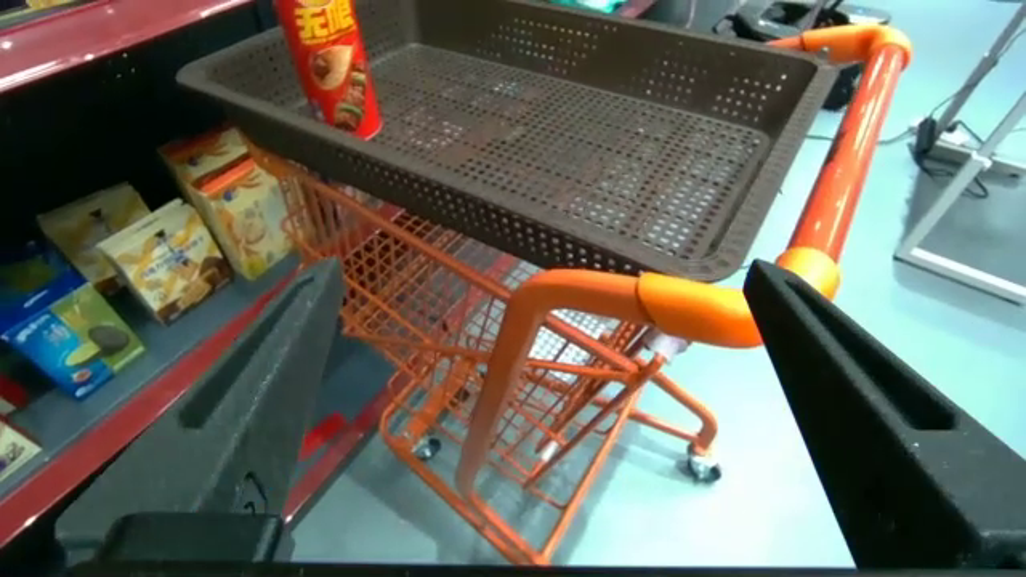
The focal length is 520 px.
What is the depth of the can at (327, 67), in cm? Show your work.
Physical size ~ 6.2 cm
Endpoints: (297, 75), (366, 59)
Apparent size = sqrt((366 - 297)**2 + (75 - 59)**2) = 71 px
Depth = focal length * physical size / apparent size = 520 * 6.2 / 71 = 45.4 cm
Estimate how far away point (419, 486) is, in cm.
101.7
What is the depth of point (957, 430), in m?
0.075
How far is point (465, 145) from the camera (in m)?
0.519
